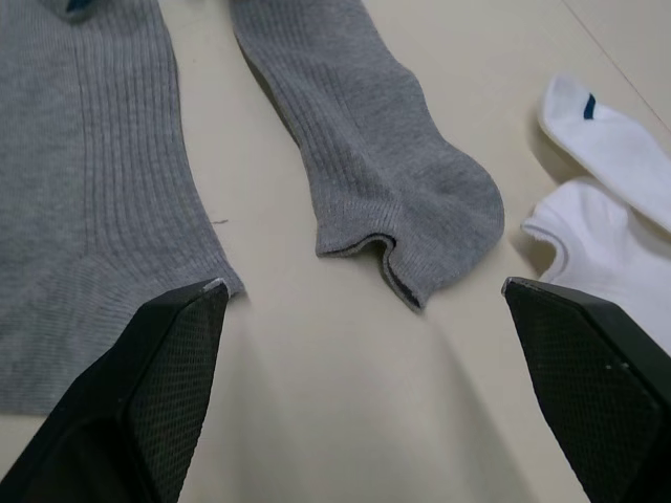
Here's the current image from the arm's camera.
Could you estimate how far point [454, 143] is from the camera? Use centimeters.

Its depth is about 20.8 cm.

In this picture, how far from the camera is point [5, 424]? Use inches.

It's about 4.5 in away.

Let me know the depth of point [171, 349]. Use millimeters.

68 mm or so.

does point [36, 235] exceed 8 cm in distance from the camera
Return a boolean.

True

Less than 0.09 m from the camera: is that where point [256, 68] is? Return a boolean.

False

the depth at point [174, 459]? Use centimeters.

6.9 cm or so.

